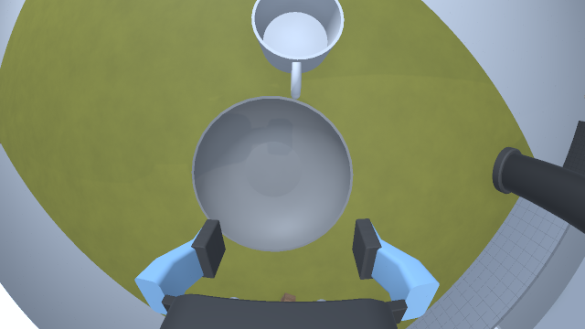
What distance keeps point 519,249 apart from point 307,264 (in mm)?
463

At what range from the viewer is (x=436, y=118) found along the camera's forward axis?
1.027 ft

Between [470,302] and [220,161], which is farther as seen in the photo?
[470,302]

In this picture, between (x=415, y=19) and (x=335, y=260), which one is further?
(x=335, y=260)

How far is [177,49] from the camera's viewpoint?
0.934ft

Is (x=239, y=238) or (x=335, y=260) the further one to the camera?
(x=335, y=260)

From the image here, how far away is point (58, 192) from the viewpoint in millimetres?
329

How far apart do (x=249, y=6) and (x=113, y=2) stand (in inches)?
9.97

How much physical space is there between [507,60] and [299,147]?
4.603ft

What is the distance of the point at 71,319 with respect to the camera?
126.0 centimetres

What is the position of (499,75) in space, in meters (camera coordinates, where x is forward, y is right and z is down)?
(0.862, 1.098, -0.473)

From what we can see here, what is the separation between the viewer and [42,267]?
111.5cm

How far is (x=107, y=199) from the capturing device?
333mm

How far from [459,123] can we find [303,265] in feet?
1.13

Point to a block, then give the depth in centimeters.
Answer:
[288,298], 36.3 centimeters

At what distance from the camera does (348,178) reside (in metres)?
0.28

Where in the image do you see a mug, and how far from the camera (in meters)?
(297,34), 0.282 meters

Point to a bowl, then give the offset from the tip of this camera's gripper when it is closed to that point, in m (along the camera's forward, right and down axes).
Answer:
(272, 173), offset (0.174, -0.023, -0.035)

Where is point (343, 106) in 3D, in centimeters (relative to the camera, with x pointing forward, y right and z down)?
(30.8, 6.8, -7.8)

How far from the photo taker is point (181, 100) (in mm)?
302
